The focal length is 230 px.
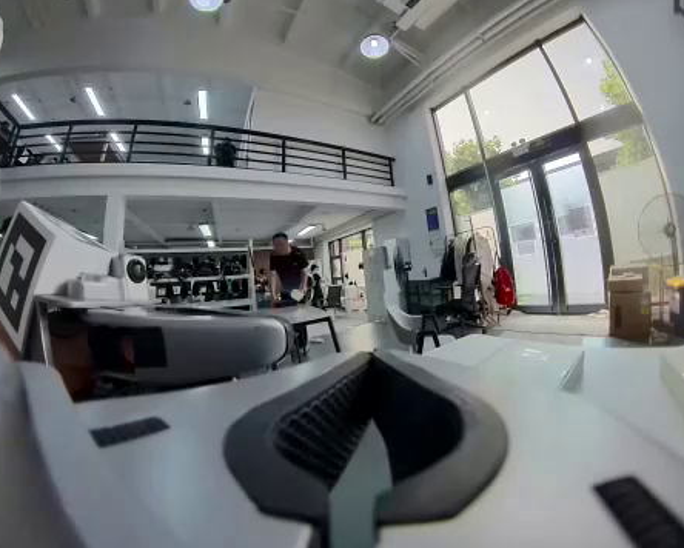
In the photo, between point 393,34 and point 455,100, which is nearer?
point 393,34

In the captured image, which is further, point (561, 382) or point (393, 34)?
point (393, 34)

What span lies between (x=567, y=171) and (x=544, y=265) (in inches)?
57.62

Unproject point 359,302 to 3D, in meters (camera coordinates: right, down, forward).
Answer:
(0.487, 0.805, 6.523)

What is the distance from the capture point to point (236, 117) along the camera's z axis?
4.627m

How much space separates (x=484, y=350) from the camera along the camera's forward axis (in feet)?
2.571

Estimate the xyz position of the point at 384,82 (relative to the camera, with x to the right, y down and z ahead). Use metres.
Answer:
(0.961, -4.771, 4.513)

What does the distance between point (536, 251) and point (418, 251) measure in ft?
7.595

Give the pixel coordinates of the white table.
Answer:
(623, 382)

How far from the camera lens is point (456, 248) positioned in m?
3.598

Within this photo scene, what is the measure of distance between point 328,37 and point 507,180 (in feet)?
15.124

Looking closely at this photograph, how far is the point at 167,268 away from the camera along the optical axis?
306.3 centimetres

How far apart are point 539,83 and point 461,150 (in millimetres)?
1882

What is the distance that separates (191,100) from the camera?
4.046 metres

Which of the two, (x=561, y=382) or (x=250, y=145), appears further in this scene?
(x=250, y=145)

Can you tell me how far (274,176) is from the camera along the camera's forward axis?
3.524 m

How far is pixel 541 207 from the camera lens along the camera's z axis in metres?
2.636

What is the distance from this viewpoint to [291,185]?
3728 millimetres
